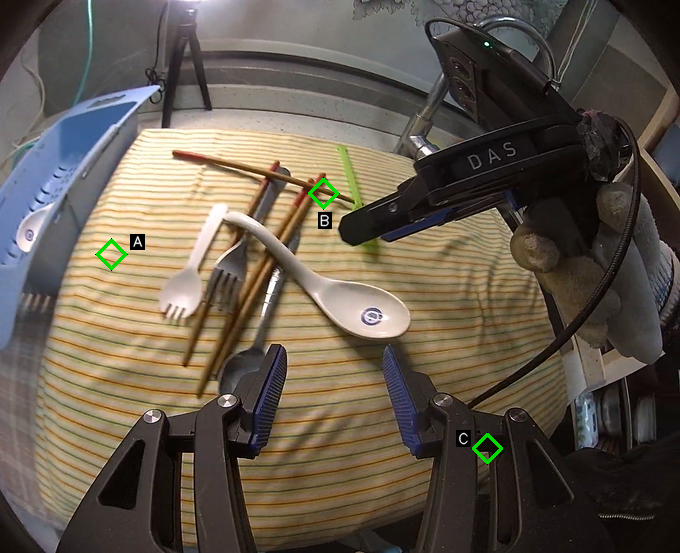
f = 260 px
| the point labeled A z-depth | 15.1cm |
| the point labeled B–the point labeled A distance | 20.0cm |
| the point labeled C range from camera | 6.1cm |
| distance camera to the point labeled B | 24.0cm |
